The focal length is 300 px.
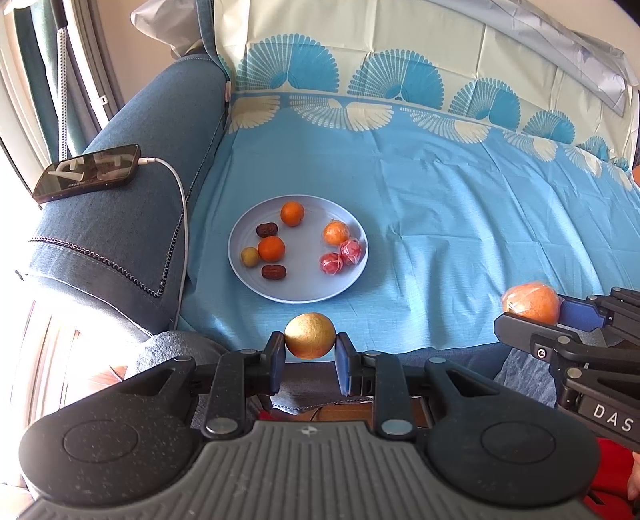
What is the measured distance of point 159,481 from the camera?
0.039 metres

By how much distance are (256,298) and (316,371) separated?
0.404 ft

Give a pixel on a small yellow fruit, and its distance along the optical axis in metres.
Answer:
(310, 335), 0.146 metres

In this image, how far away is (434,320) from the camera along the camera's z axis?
0.383 m

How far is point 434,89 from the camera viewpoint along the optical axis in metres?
0.677

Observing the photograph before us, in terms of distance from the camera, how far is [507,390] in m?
0.066

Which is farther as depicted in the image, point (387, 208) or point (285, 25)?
point (285, 25)

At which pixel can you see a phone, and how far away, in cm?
[88,174], 29.0 cm

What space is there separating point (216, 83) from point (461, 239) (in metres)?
0.627

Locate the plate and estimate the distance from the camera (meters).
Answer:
(298, 296), 0.395 meters

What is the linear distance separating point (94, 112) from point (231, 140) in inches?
21.26

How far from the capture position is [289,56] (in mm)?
612

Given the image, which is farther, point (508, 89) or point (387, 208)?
point (508, 89)

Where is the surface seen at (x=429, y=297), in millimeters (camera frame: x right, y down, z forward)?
(168, 42, 401)

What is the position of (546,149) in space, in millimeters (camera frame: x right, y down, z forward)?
(769, -388, 690)

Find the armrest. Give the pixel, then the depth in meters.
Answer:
[120,224], 0.289 meters

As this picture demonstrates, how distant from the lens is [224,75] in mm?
619

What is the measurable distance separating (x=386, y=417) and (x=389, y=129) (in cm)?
72.5

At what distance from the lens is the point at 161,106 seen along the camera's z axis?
1.399ft

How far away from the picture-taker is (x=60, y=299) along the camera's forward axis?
9.77 inches

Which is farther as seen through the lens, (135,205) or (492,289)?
(492,289)
